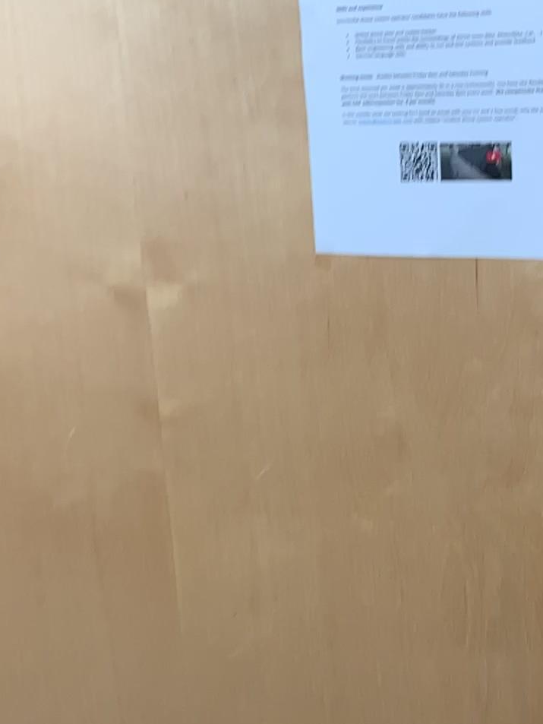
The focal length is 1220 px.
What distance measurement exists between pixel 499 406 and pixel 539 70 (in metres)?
0.23

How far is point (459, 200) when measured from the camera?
80 centimetres

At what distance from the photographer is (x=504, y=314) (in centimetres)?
82

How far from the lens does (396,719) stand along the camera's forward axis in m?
0.96

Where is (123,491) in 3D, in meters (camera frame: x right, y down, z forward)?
(-0.12, 0.10, 1.00)

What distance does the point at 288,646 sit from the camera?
3.22ft

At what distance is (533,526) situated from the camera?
863 mm

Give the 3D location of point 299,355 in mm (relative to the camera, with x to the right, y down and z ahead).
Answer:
(21, -5, 895)

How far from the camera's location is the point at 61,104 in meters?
0.91

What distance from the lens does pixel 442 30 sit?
77cm

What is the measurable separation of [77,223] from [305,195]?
19 cm

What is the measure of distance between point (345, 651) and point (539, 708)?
0.15m

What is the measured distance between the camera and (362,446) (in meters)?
0.90

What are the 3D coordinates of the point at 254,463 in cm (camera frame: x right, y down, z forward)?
(-1, 8, 94)

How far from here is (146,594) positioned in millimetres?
1024
